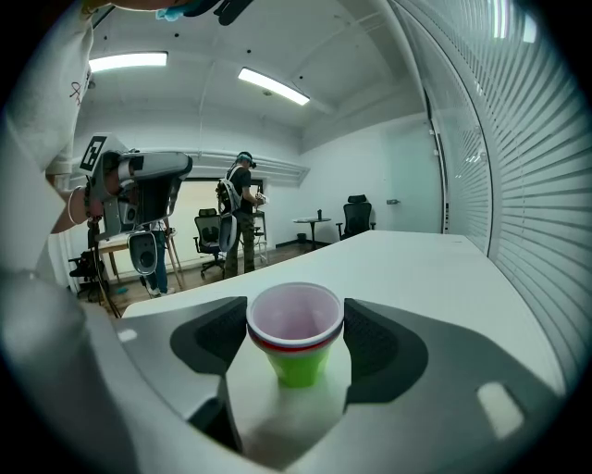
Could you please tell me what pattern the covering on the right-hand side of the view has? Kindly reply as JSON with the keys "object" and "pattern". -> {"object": "blinds", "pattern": "parallel slats forming stripes"}
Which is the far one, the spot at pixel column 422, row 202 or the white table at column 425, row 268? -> spot at pixel column 422, row 202
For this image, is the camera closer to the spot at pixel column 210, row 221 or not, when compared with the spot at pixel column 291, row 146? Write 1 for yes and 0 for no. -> 1
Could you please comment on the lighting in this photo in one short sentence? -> The room is brightly lit by ceiling lights, while the corners of the image are black.
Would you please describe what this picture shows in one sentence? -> A gripper is around some stacked cups at a white table, in a room with office chairs and a person standing in the background.
